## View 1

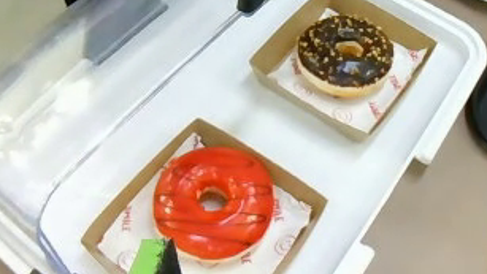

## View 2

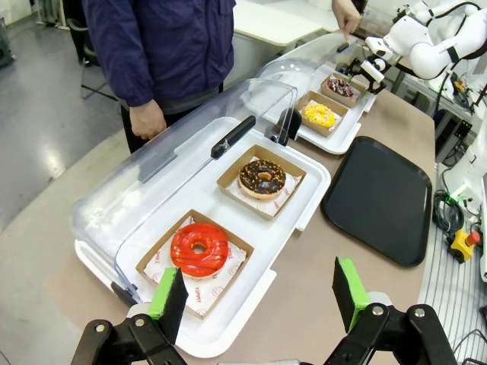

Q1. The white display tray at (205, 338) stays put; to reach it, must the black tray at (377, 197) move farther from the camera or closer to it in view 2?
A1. closer

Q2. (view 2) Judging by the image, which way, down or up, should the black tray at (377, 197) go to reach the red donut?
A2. down

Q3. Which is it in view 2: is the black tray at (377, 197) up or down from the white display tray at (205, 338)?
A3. up

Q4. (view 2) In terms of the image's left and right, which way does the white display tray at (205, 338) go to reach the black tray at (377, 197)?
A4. right

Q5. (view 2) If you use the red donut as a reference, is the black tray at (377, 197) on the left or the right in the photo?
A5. right

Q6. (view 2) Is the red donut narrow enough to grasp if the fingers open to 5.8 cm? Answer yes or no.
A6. no

